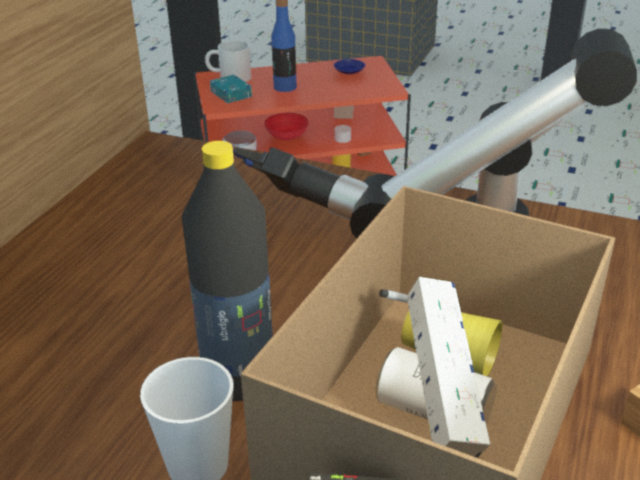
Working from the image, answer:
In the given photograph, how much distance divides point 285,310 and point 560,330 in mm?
355

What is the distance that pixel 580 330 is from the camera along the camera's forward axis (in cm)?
82.8

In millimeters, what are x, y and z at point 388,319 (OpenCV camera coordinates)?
(90, 104, 1074)

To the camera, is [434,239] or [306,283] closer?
[434,239]

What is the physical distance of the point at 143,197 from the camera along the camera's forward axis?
134.2cm

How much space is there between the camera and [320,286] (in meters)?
0.861

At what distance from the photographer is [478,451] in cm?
82.7

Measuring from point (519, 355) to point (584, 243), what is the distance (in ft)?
0.542

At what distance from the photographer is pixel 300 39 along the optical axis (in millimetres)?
4301

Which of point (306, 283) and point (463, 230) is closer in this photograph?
point (463, 230)

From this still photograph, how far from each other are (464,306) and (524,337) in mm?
87

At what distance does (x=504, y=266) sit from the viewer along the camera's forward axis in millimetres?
1015

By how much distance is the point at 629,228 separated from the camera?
1248 mm

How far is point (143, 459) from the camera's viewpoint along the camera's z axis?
35.02 inches

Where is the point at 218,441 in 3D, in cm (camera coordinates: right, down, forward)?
(-10.2, 20.3, 82.4)

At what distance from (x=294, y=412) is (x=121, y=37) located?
2.928 ft

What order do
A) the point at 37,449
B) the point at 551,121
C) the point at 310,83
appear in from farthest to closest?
the point at 310,83, the point at 551,121, the point at 37,449
